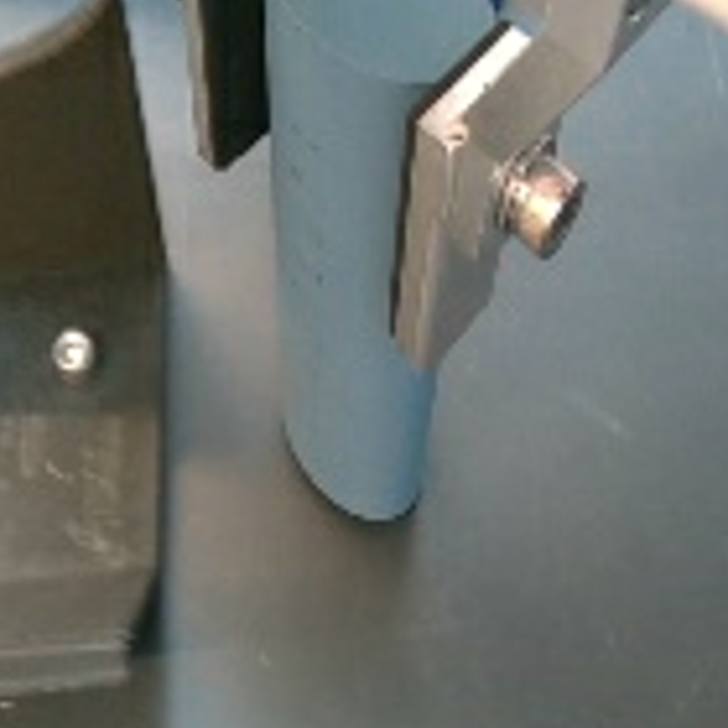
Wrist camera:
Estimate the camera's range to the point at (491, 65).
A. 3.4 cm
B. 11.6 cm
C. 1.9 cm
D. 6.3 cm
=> B
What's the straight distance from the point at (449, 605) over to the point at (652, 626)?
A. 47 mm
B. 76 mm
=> A
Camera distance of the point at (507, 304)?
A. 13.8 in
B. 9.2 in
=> B
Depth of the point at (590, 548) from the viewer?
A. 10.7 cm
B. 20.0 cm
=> B
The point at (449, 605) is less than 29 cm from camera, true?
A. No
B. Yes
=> B
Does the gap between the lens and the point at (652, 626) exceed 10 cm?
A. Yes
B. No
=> A
